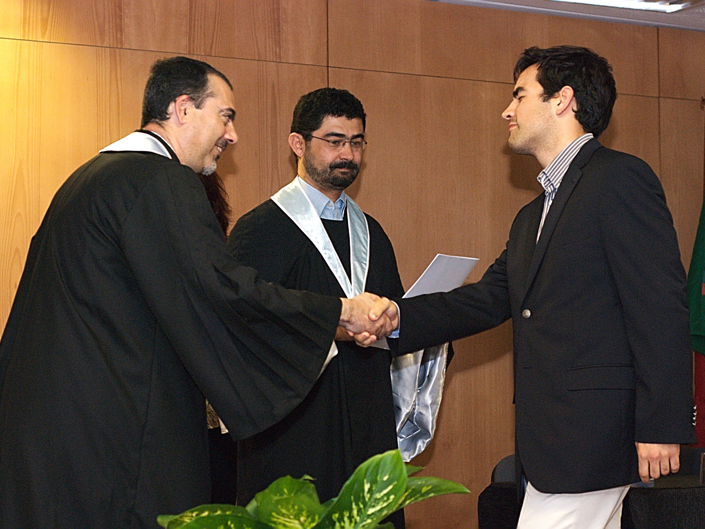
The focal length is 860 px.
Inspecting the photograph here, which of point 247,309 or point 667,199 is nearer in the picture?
point 247,309

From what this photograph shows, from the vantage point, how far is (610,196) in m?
2.30

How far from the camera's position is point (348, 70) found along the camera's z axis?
440 centimetres

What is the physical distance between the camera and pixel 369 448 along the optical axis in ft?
10.6

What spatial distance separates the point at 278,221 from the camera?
3.28 meters

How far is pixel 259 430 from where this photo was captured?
6.88 ft

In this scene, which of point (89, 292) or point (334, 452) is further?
point (334, 452)

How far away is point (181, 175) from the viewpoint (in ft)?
7.08

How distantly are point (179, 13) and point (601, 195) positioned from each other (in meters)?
2.55

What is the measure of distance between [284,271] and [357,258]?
311mm

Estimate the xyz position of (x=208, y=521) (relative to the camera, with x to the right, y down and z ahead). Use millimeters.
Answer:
(-143, 255, 852)

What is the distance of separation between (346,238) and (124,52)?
59.7 inches

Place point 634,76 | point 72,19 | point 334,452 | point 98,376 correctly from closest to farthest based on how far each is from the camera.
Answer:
point 98,376, point 334,452, point 72,19, point 634,76

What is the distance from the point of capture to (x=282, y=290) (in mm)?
2213

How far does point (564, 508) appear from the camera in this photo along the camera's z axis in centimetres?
226

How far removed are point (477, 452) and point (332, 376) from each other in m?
1.71

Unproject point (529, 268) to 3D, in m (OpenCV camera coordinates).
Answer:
(0.51, 0.01, 2.47)

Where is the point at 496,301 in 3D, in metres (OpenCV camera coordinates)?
(0.51, 0.13, 3.02)

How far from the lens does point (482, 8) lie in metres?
4.66

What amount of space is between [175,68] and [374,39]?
2.19 metres

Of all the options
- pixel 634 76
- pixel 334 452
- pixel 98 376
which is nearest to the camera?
pixel 98 376

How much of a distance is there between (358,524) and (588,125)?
2045mm
